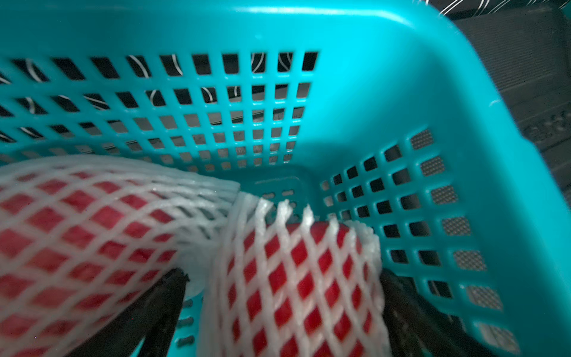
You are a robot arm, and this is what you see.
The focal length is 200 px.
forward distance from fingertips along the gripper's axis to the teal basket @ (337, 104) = 4.6cm
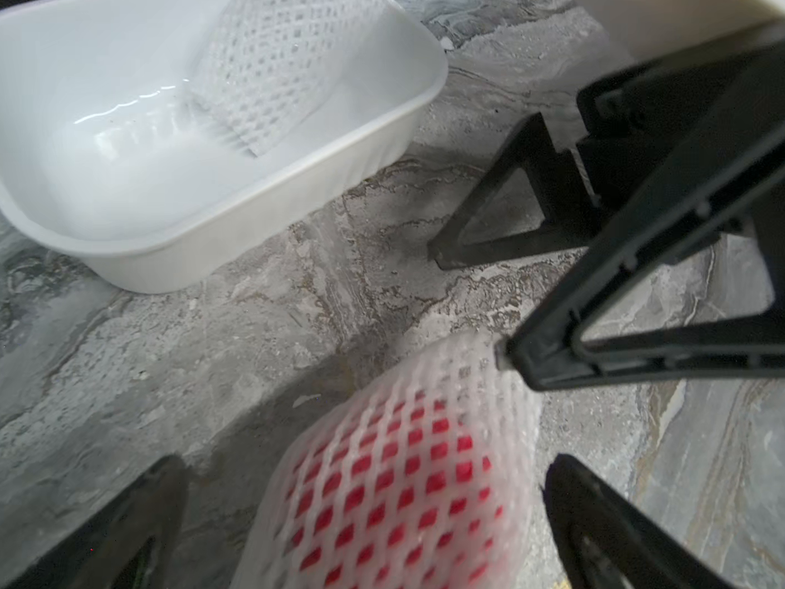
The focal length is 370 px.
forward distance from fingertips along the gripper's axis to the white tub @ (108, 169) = 16.9cm
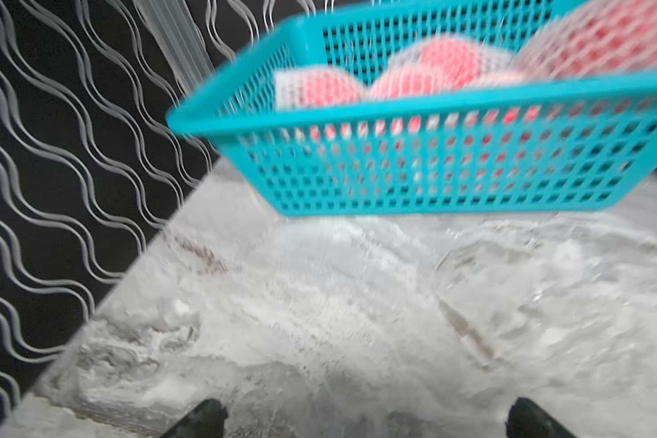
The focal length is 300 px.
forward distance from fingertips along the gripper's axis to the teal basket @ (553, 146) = 12.6cm
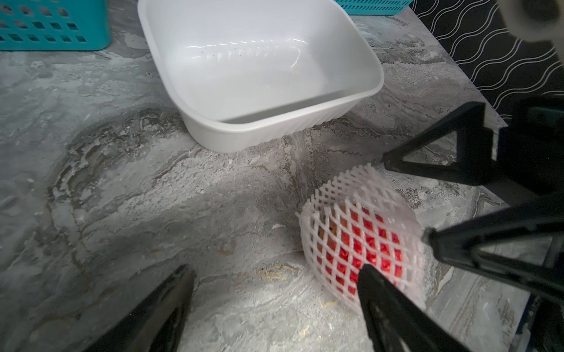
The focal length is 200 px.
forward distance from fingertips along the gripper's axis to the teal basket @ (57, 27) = 13.8cm
